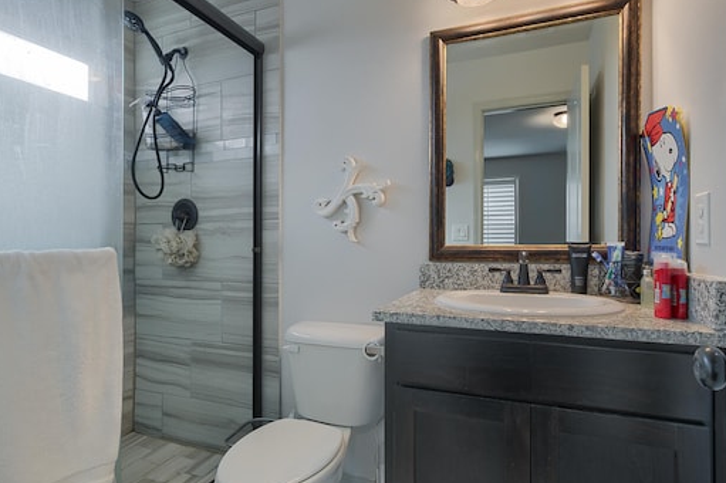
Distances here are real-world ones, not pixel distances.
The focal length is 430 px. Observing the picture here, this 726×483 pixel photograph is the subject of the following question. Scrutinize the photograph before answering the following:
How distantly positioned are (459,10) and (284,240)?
119 centimetres

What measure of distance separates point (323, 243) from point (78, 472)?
3.73 feet

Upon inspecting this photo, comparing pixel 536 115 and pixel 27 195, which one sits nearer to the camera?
pixel 27 195

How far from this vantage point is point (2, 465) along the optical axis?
33.6 inches

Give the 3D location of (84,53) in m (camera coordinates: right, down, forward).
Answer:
(-0.73, -0.49, 1.09)

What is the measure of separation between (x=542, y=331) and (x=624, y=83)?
0.96m

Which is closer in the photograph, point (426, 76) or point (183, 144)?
point (426, 76)

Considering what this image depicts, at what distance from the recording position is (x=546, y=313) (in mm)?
1126

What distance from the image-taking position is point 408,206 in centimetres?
173

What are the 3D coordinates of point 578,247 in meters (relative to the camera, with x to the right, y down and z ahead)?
(0.74, 0.02, 1.47)

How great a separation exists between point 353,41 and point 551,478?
66.7 inches

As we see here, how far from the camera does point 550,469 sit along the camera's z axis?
3.52ft

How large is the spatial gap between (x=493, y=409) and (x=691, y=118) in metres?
0.95

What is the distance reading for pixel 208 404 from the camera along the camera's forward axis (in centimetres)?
209

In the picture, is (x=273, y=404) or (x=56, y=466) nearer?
(x=56, y=466)

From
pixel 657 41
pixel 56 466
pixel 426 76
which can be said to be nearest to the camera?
pixel 56 466

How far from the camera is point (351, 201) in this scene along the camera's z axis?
177 centimetres

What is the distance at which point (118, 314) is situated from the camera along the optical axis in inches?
42.3

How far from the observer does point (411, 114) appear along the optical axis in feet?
5.63

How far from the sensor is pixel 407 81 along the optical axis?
1.72 metres

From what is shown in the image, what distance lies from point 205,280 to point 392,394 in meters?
1.26

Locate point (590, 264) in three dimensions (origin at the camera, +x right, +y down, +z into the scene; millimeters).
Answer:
(793, 81, 1500)

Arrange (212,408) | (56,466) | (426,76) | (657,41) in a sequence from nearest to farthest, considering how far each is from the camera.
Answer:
(56,466) < (657,41) < (426,76) < (212,408)
